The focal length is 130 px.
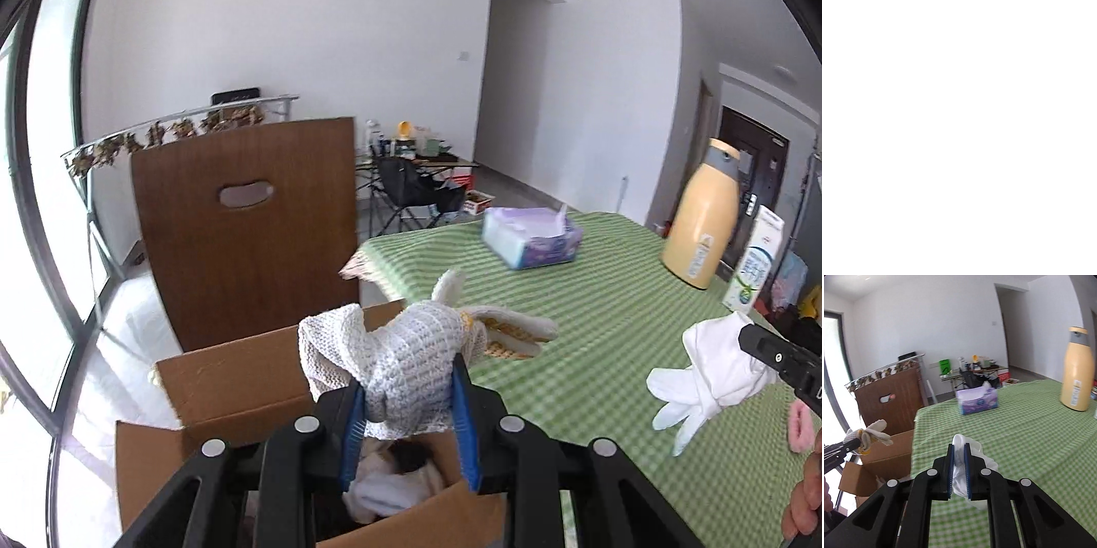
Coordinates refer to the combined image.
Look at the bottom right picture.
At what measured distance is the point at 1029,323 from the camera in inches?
96.42

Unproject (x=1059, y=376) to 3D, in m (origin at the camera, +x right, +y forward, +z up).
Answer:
(2.273, 2.256, 0.811)

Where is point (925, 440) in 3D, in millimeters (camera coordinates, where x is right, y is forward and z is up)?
(-103, 363, -86)

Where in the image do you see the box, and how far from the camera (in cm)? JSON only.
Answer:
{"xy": [891, 453], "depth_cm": 42.5}

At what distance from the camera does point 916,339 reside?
1.990 m

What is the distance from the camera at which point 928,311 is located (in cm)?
178.5

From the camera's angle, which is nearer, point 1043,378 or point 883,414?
point 883,414

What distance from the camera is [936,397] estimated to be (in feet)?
8.244

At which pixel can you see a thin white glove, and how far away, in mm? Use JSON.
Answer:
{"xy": [959, 450], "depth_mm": 113}

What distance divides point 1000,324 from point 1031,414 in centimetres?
265.7

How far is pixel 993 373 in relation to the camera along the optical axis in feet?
7.221

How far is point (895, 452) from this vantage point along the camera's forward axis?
42.8 cm

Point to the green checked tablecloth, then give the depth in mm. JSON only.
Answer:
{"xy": [1034, 443], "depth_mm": 280}

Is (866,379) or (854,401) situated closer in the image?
(866,379)

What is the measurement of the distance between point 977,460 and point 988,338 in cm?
273.4

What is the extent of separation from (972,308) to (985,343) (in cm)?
80.3

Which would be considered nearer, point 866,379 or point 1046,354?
point 866,379

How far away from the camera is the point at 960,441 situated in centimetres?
11.8

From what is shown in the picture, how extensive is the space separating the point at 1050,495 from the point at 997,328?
2.876m

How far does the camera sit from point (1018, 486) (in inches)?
2.35
